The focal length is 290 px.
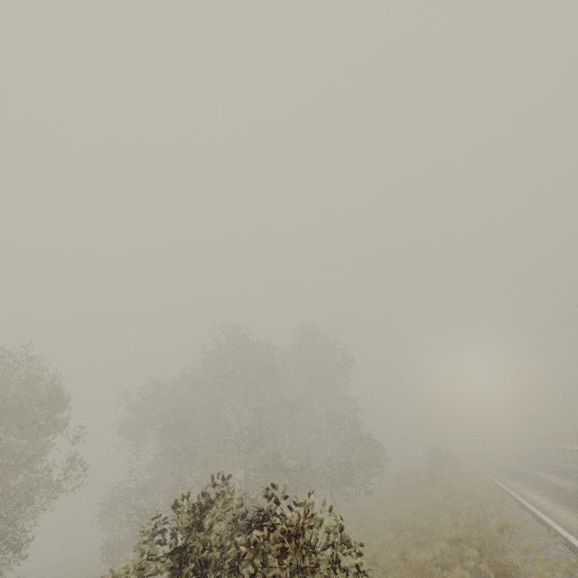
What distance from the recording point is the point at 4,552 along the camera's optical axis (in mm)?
10531

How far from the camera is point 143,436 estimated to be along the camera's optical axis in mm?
25359

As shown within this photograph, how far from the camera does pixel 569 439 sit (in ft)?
105

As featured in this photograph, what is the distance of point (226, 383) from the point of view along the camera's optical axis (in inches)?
983

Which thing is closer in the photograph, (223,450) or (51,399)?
(51,399)

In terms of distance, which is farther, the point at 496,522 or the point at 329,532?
the point at 496,522

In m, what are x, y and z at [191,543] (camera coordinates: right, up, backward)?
(-1.99, -5.22, -5.94)

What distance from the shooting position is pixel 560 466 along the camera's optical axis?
69.7 ft

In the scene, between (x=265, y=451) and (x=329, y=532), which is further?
(x=265, y=451)

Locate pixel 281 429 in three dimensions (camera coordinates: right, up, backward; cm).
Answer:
(-74, -1358, -2794)

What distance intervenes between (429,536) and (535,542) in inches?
140

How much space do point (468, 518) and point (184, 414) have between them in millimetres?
20110

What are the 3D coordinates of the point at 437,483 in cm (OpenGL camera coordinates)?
(1361, -1784, -2648)

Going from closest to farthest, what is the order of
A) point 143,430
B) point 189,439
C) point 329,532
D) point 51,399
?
point 329,532
point 51,399
point 189,439
point 143,430

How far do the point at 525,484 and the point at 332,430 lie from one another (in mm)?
15372

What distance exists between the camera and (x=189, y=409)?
25938 mm

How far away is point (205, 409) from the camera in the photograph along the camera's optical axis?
26.0 meters

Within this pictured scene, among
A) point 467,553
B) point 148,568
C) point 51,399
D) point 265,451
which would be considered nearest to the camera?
point 148,568

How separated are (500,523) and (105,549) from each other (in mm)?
27496

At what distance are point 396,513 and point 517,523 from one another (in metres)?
8.53

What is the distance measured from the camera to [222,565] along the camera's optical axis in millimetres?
5562

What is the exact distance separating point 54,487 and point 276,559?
16.8 m
